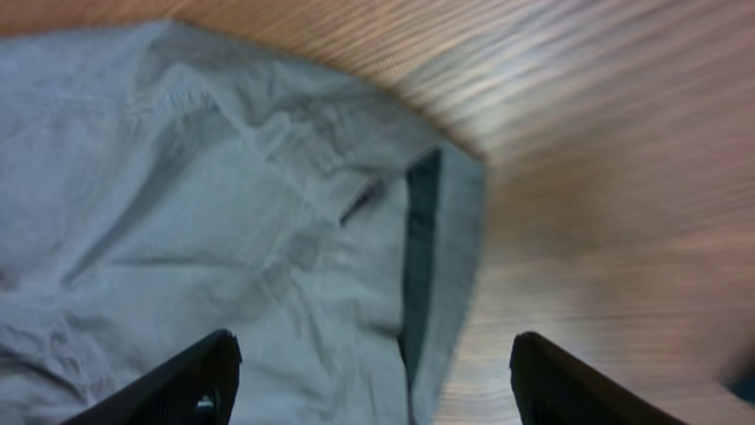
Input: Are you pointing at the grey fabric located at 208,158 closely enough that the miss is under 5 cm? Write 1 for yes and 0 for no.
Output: 0
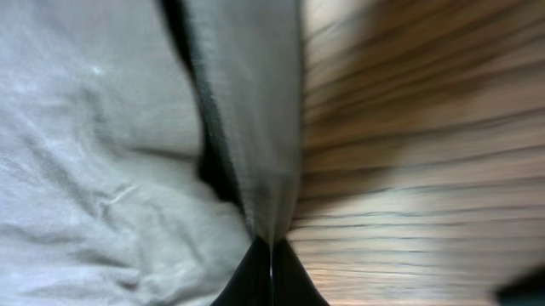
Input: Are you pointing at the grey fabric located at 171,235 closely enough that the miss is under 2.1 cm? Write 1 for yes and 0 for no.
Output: 0
